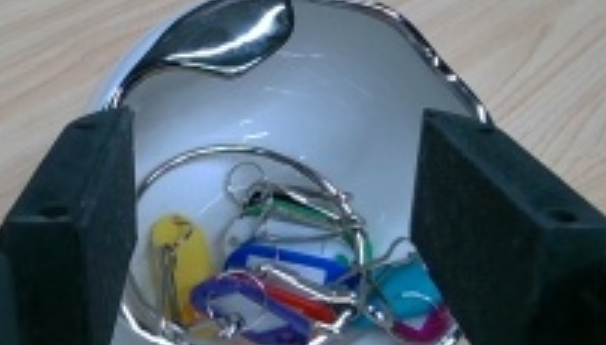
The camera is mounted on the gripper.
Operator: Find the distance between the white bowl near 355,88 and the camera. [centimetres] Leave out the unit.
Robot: 23.9
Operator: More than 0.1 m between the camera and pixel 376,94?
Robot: Yes
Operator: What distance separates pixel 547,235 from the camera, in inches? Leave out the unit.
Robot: 2.9
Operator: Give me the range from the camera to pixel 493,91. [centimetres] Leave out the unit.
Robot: 34.0
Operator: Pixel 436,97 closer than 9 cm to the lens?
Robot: No
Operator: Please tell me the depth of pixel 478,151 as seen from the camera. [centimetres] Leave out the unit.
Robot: 9.2
